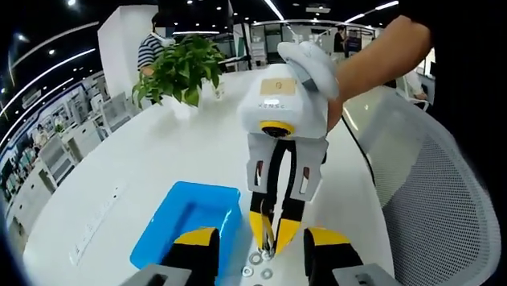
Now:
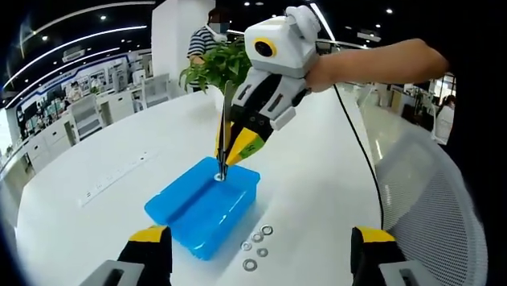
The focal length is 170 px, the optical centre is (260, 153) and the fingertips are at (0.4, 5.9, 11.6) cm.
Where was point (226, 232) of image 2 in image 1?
[223, 260]
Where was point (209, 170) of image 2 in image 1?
[184, 195]
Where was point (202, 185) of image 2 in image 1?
[181, 214]
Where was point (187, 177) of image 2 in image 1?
[164, 209]
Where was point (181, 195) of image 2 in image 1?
[163, 232]
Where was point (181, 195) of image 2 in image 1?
[162, 232]
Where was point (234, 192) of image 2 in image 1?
[217, 214]
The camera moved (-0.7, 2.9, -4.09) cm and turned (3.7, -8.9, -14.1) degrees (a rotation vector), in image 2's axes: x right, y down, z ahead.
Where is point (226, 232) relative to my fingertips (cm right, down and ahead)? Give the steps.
Match in image 1: (223, 260)
Lens distortion: too large to triangulate
Depth ≈ 22.5 cm
Right of the camera ≈ -5.0 cm
Down from the camera ≈ 11.5 cm
From the fingertips = (right, down, depth) − fingertips = (-5.0, 11.5, 22.5) − (0.4, 5.9, 11.6) = (-5.4, 5.6, 10.9) cm
Between the fingers? no
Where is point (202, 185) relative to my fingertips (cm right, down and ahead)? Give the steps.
Match in image 1: (181, 214)
Lens distortion: too large to triangulate
Depth ≈ 32.0 cm
Right of the camera ≈ -11.7 cm
Down from the camera ≈ 6.4 cm
From the fingertips = (right, down, depth) − fingertips = (-11.7, 6.4, 32.0) − (0.4, 5.9, 11.6) = (-12.1, 0.5, 20.4) cm
Between the fingers? no
